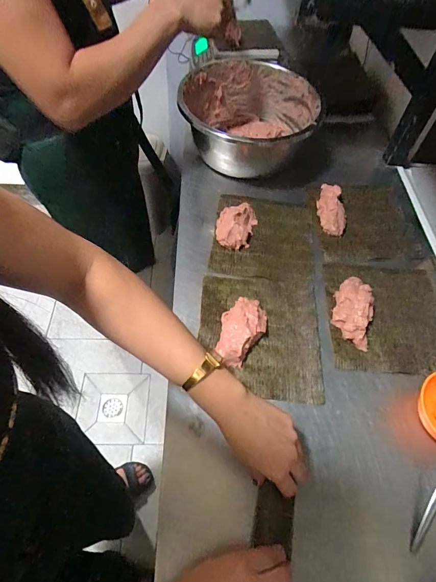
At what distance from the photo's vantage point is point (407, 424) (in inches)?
19.08

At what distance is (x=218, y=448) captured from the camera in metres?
0.460

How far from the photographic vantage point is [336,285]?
0.596 meters

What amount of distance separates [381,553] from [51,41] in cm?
77.9

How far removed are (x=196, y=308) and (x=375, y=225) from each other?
39.6 cm

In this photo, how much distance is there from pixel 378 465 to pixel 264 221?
46.3 cm

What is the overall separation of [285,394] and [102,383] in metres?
1.002

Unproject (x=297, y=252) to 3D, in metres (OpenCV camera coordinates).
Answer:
(0.151, -0.073, 0.656)

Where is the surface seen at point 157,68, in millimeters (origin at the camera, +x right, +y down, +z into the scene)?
(-238, -872, 1351)

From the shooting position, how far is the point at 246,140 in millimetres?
624

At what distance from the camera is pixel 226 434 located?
37.6 centimetres

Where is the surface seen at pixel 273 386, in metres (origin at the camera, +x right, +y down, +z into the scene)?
(0.082, 0.141, 0.506)

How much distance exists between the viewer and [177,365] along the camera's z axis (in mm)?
365

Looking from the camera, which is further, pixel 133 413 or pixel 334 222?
pixel 133 413

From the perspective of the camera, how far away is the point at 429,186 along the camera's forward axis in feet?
2.711

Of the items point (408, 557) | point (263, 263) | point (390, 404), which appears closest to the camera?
point (408, 557)

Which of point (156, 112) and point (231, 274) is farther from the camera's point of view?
point (156, 112)

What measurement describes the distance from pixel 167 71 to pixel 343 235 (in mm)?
1084

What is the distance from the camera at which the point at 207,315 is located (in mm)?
552

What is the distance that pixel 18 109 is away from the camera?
64.4 cm

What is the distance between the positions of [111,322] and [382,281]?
0.475m

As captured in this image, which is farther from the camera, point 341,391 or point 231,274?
point 231,274

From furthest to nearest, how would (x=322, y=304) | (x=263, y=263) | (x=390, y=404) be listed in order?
(x=263, y=263) > (x=322, y=304) > (x=390, y=404)
